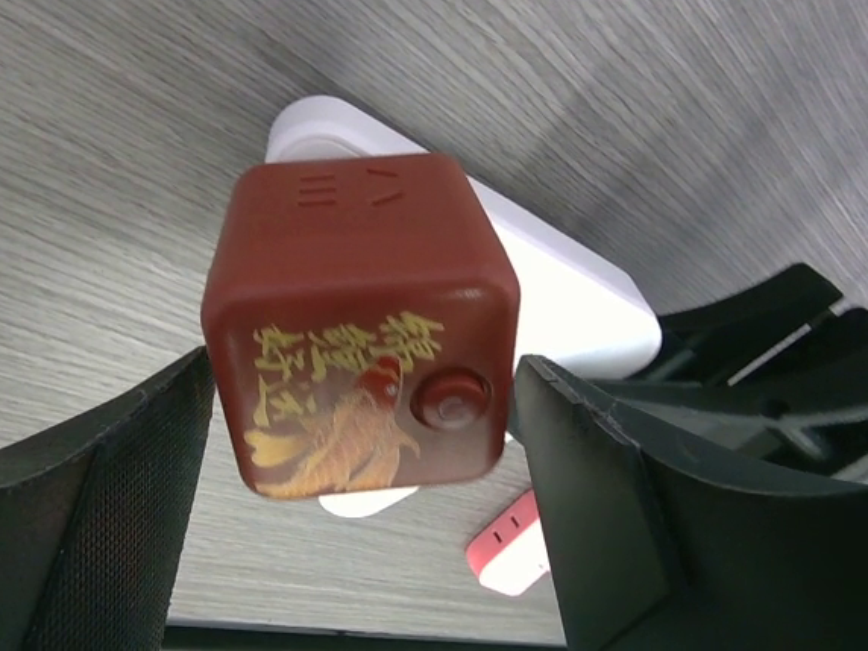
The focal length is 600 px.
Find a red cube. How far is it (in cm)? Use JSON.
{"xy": [363, 295], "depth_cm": 10.6}
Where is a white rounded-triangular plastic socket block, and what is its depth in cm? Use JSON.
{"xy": [586, 317], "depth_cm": 18.7}
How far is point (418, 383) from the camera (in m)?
0.115
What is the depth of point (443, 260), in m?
0.110
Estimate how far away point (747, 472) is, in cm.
7.2
